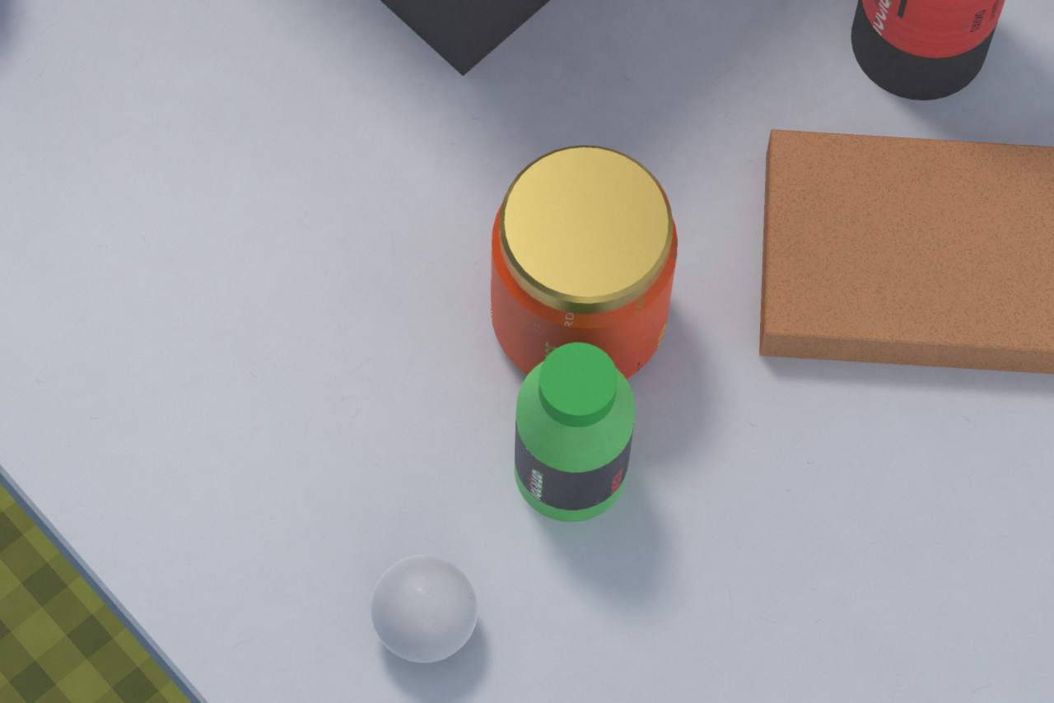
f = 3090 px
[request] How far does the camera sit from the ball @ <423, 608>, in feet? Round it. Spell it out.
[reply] Four feet.
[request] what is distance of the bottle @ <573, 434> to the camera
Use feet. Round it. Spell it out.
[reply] Four feet.
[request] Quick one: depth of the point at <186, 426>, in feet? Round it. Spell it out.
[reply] Four feet.
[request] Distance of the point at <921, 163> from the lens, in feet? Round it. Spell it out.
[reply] Four feet.
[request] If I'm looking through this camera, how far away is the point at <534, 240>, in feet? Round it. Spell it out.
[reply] Four feet.
